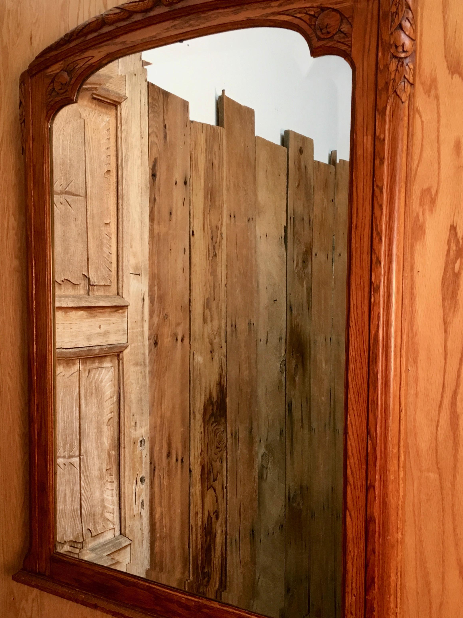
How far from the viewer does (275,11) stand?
1004mm

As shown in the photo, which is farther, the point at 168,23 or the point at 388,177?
the point at 168,23

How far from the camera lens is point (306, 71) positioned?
976mm

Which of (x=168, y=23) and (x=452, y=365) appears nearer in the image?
(x=452, y=365)

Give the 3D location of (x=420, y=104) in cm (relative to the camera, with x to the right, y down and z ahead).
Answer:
(26, -28, 91)

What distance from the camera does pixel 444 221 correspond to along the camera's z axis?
0.89 m

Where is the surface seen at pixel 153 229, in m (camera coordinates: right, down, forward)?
(-0.14, -0.14, 1.17)

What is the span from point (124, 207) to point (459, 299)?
63 cm

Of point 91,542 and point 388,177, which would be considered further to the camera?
point 91,542

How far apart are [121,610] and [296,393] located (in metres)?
0.54

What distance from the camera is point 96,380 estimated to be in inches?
49.0

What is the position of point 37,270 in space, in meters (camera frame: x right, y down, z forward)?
(-0.38, -0.08, 1.27)

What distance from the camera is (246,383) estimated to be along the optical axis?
1066 millimetres

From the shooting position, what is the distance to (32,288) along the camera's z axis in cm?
127

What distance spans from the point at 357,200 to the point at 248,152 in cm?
22

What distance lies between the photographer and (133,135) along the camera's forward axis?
119 cm

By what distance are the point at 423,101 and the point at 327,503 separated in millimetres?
597

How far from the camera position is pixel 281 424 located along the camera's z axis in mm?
1020

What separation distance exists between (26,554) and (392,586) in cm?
78

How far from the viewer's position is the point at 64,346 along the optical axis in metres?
1.26

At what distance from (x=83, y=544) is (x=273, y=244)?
2.32 feet
